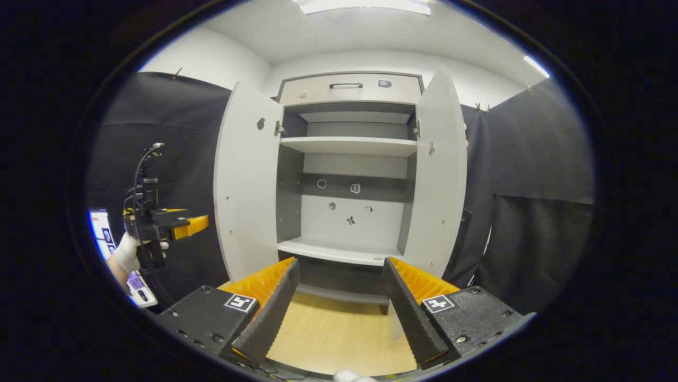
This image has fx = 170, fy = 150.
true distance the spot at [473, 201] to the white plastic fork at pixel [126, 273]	No white plastic fork in view
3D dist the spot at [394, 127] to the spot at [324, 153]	382 mm
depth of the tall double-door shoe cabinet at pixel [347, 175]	861 mm
